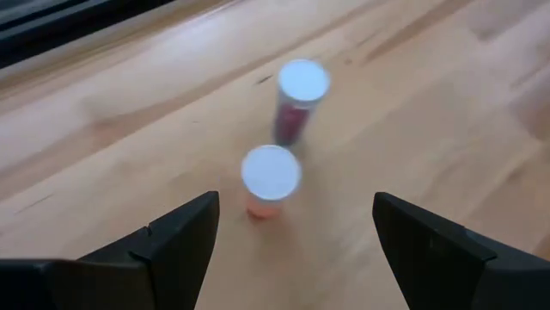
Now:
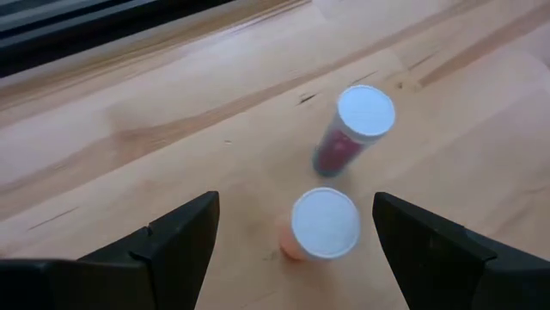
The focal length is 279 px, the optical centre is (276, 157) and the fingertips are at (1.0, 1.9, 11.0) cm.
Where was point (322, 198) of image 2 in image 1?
[268, 153]
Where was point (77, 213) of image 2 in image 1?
[59, 197]
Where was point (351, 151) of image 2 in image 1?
[300, 119]
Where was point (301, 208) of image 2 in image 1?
[251, 164]
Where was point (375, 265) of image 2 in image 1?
[326, 216]
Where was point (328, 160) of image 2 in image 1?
[281, 130]
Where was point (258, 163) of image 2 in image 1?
[223, 139]
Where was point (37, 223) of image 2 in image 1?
[23, 207]
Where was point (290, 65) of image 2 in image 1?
[249, 49]
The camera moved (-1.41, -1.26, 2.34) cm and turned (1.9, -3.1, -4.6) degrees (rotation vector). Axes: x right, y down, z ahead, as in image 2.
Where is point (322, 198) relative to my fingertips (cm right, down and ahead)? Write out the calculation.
In image 1: (268, 153)
Lens distortion: small
Corrected for the turn = (268, 153) rotated by (-1.9, 3.1, 4.6) degrees = (283, 162)
Parallax in x = 283 - 322 = -39 px
Pixels from centre = 283 - 276 = 7 px
Depth = (focal length * move right - pixels from centre * move ahead) / parallax = (279 * (-1.41) - 7 * 2.34) / (-39) = (-393.39 - 16.38) / (-39) = -409.77 / (-39) = 10.5 cm
Right of the camera = (x - centre x) * depth / focal length = (322 - 276) * 10.5 / 279 = 1.7 cm
Down from the camera = (y - centre y) * depth / focal length = (198 - 157) * 10.5 / 279 = 1.5 cm
Offset = (right, down, depth) - fingertips = (1.7, 1.5, 10.5) - (1.0, 1.9, 11.0) = (0.7, -0.4, -0.5) cm
Is that point where the fingertips would close? yes
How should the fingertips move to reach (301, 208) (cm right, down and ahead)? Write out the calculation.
In image 1: (251, 164)
Lens distortion: small
Corrected for the turn = (251, 164) rotated by (-1.9, 3.1, 4.6) degrees = (265, 172)
Parallax in x = 265 - 301 = -36 px
Pixels from centre = 265 - 276 = -11 px
Depth = (focal length * move right - pixels from centre * move ahead) / parallax = (279 * (-1.41) - (-11) * 2.34) / (-36) = (-393.39 - (-25.74)) / (-36) = -367.65 / (-36) = 10.2 cm
Right of the camera = (x - centre x) * depth / focal length = (301 - 276) * 10.2 / 279 = 0.9 cm
Down from the camera = (y - centre y) * depth / focal length = (208 - 157) * 10.2 / 279 = 1.9 cm
Offset = (right, down, depth) - fingertips = (0.9, 1.9, 10.2) - (1.0, 1.9, 11.0) = (-0.1, 0.0, -0.8) cm
Is that point where the fingertips would close? yes
